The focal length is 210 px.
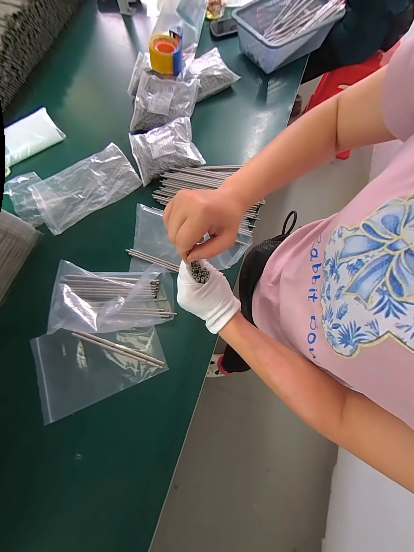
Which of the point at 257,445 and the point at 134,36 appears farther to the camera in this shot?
the point at 257,445

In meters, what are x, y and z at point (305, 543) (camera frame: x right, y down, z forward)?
(0.414, 1.125, 0.866)

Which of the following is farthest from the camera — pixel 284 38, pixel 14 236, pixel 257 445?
pixel 257 445

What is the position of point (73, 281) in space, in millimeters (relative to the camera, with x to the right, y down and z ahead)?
(-347, 15, 537)

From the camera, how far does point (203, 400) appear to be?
1354mm

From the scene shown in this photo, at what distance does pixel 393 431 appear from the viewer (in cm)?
18.9

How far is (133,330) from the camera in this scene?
0.49 m

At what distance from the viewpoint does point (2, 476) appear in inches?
26.00

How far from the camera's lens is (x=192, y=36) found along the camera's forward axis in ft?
2.33

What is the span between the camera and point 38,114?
2.063 ft

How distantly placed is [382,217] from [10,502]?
3.791 feet

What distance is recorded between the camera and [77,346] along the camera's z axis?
0.53 m

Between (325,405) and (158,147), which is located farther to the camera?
(158,147)

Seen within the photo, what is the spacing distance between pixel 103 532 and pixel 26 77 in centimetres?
158.2

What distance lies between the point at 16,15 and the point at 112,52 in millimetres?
282

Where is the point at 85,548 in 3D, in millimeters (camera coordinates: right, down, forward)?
(-381, 853, 643)

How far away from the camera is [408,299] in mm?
157

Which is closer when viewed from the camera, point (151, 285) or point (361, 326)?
point (361, 326)

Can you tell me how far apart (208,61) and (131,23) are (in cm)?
39.0

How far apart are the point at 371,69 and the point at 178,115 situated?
111.4cm

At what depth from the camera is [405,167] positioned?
171 mm

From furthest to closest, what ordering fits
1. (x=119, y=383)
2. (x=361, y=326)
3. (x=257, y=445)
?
(x=257, y=445) → (x=119, y=383) → (x=361, y=326)

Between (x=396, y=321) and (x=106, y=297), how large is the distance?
54.5 cm
